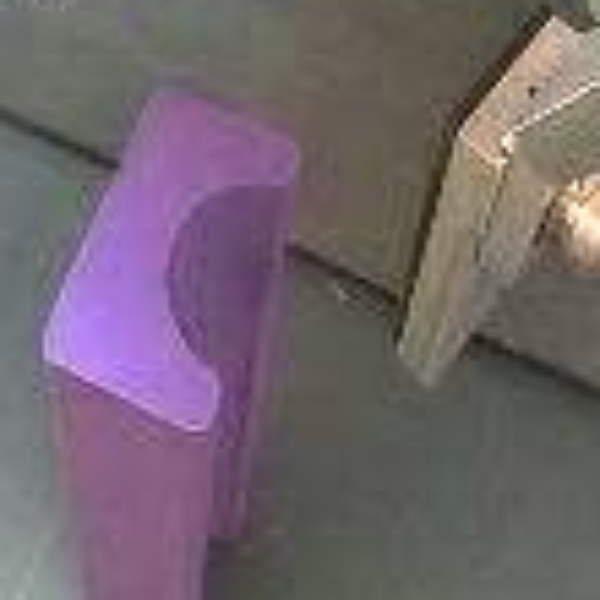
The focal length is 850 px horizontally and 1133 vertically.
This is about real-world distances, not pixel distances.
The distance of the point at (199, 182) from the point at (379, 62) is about one hundred seventy-three millimetres.
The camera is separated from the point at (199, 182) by one hundred eighty-one millimetres.
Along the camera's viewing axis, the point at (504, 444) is three hundred thirty-nine millimetres out.
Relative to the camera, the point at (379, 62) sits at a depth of three hundred thirty-eight millimetres.
